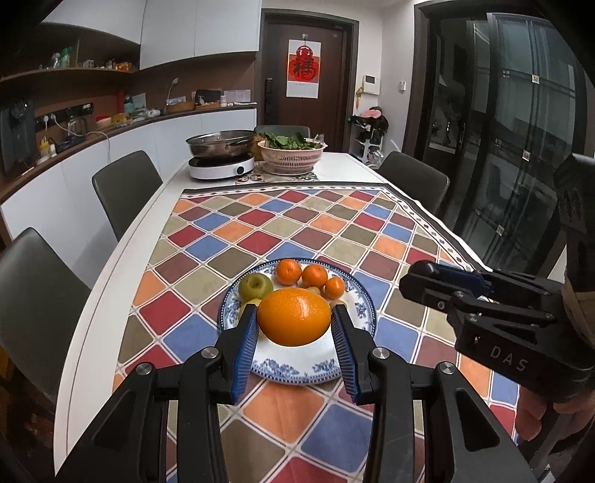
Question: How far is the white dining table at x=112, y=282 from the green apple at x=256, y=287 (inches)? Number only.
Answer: 11.9

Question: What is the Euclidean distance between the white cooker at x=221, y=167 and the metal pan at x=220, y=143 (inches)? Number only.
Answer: 3.2

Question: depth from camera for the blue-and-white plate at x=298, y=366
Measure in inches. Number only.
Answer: 9.7

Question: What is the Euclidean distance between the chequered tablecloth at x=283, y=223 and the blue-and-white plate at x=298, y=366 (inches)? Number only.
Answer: 13.4

